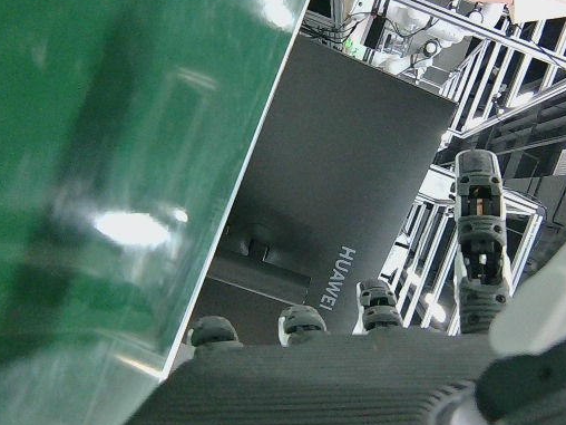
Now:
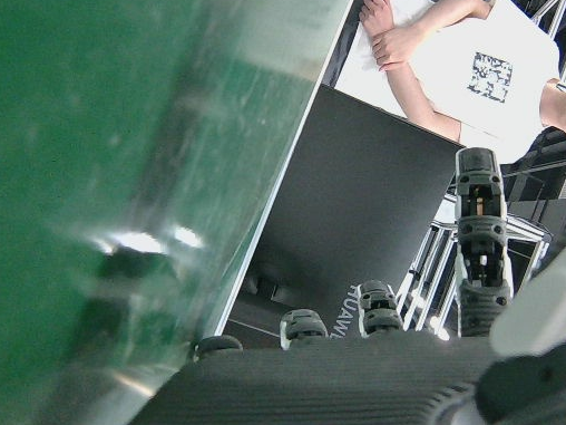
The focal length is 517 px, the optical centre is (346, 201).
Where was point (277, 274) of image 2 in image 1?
[269, 237]
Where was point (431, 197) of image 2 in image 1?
[422, 156]
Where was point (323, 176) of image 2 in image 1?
[313, 136]
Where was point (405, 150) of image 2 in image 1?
[395, 107]
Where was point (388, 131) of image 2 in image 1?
[378, 88]
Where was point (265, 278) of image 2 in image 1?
[257, 240]
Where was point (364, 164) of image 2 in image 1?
[355, 123]
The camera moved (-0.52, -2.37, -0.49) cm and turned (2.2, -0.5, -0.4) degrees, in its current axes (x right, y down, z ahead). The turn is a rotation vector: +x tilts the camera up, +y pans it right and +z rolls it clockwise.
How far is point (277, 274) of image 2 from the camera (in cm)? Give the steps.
In image 1: (269, 237)
Lens distortion: small
With the camera's turn undone = (269, 237) rotated by (-2.2, 0.5, 0.4) degrees = (273, 256)
Disparity in y = 256 - 274 = -18 px
Pixels from centre = 256 - 201 = 55 px
Depth = (focal length * move down - pixels from centre * move ahead) / disparity = (517 * (-2.37) - 55 * (-0.49)) / (-18) = (-1225.29 - (-26.95)) / (-18) = -1198.34 / (-18) = 66.6 cm
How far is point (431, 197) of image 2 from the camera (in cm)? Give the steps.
In image 1: (422, 156)
Lens distortion: small
With the camera's turn undone = (422, 156) rotated by (-2.2, 0.5, 0.4) degrees = (427, 176)
Disparity in y = 176 - 197 = -21 px
Pixels from centre = 176 - 201 = -25 px
Depth = (focal length * move down - pixels from centre * move ahead) / disparity = (517 * (-2.37) - (-25) * (-0.49)) / (-21) = (-1225.29 - 12.25) / (-21) = -1237.54 / (-21) = 58.9 cm
